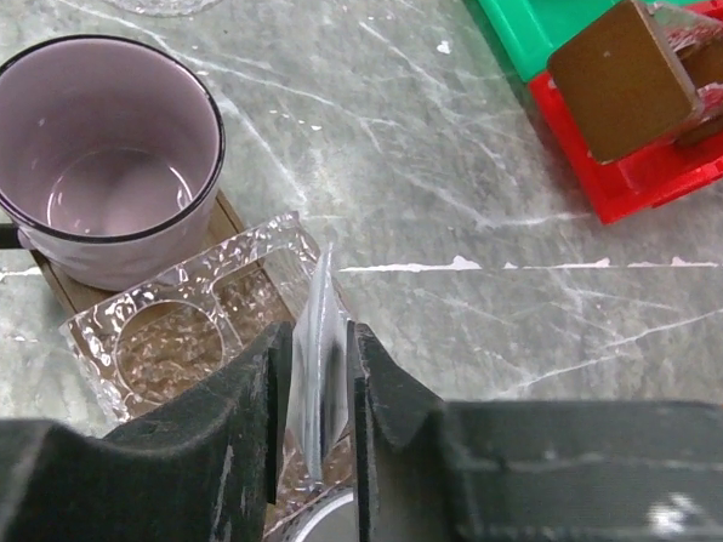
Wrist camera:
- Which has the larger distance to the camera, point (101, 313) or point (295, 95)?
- point (295, 95)
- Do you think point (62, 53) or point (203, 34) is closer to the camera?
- point (62, 53)
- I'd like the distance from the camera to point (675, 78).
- around 11.4 in
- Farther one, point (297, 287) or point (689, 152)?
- point (689, 152)
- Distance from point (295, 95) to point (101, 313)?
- around 8.9 in
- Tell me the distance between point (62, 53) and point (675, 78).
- around 11.9 in
